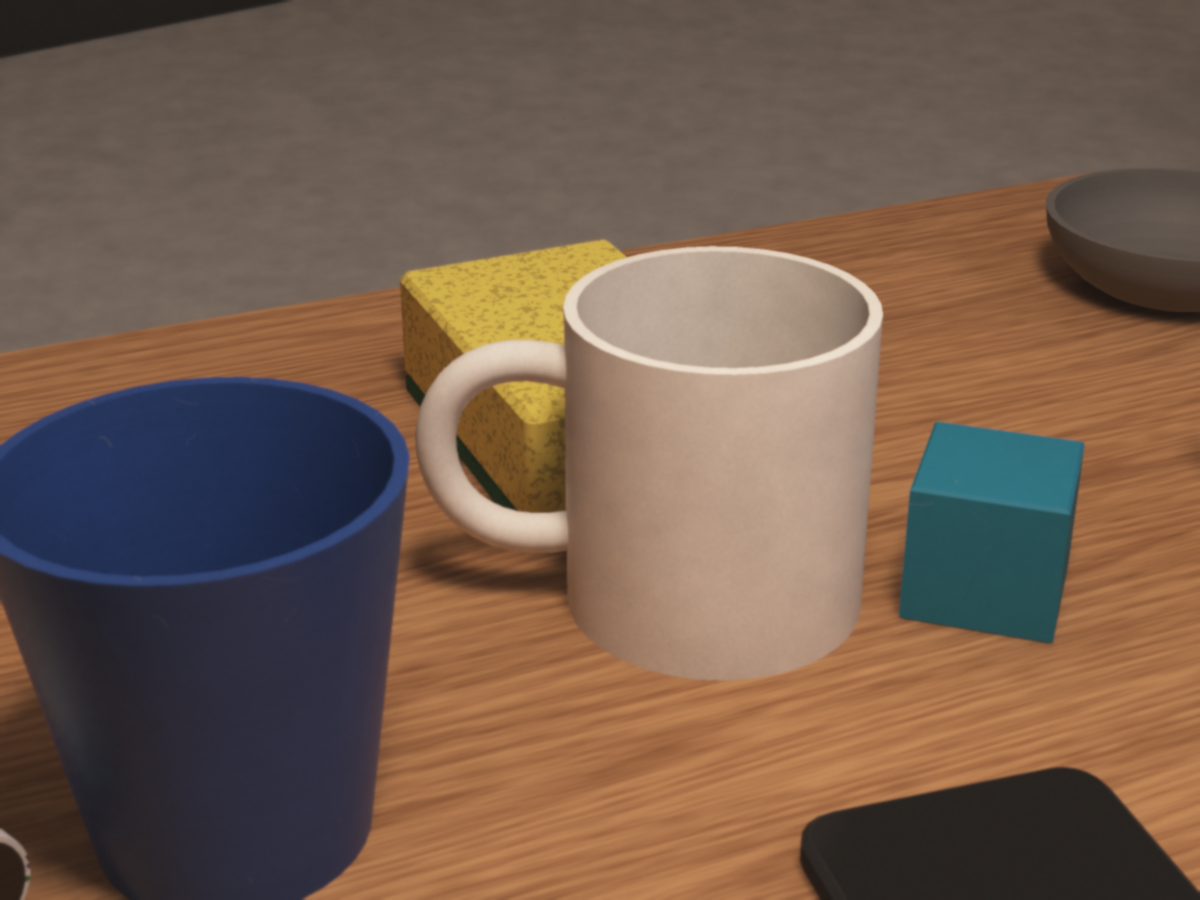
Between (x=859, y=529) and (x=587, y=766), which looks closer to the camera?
(x=587, y=766)

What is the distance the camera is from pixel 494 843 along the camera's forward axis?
38.8 cm

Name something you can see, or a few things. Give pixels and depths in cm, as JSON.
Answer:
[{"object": "mug", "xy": [693, 458], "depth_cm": 41.3}, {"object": "cup", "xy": [214, 670], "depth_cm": 32.9}]

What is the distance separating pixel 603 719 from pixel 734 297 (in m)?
0.116

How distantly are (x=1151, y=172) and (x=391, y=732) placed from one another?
391mm

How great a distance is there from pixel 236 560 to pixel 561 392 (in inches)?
4.65

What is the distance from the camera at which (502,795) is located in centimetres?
40.2

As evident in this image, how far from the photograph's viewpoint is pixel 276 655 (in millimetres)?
333

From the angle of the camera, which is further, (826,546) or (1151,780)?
(826,546)

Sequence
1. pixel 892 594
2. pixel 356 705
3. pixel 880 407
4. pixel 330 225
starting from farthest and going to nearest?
pixel 330 225 > pixel 880 407 > pixel 892 594 > pixel 356 705

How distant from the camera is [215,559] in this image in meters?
0.399

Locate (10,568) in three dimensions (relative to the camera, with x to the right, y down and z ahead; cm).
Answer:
(-10.5, 2.1, 32.6)

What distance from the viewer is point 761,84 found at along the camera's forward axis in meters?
2.931

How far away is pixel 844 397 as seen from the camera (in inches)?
16.40

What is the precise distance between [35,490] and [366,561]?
7.6 cm

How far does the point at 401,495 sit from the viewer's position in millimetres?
348

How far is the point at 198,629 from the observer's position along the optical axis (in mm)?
323

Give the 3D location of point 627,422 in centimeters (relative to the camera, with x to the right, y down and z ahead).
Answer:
(0.6, -0.6, 41.6)
